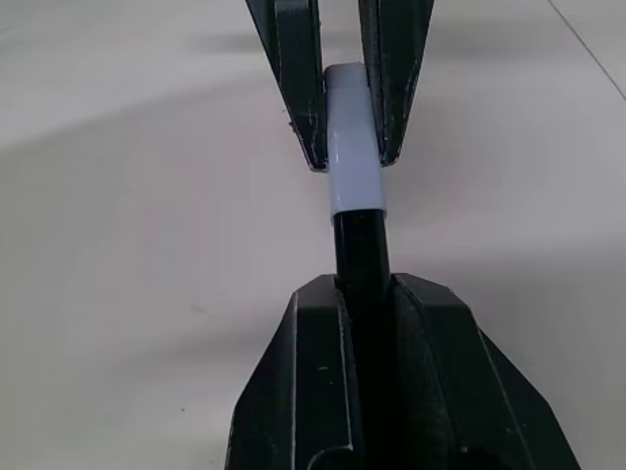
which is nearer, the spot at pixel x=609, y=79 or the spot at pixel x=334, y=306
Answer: The spot at pixel x=334, y=306
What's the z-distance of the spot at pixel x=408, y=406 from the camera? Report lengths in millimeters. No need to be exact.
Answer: 73 mm
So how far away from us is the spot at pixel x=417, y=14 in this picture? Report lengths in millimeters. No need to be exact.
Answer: 98 mm
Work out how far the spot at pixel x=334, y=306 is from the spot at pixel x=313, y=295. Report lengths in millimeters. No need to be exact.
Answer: 7 mm
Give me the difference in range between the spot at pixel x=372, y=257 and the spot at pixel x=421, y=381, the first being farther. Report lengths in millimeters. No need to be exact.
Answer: 22 mm
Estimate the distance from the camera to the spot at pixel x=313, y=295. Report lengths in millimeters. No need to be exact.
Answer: 84 mm
